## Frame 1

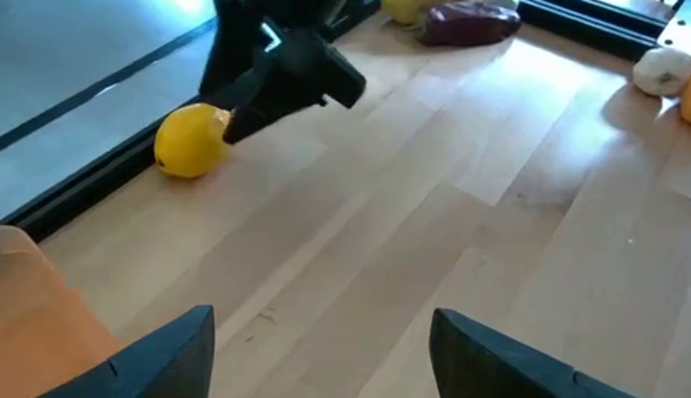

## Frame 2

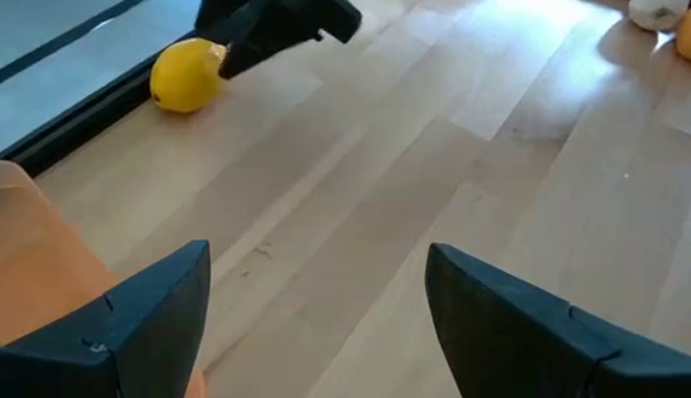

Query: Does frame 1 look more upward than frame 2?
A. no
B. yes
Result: B
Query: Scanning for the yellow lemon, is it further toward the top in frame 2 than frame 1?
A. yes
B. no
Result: A
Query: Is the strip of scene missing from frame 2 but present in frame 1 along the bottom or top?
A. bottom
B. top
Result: B
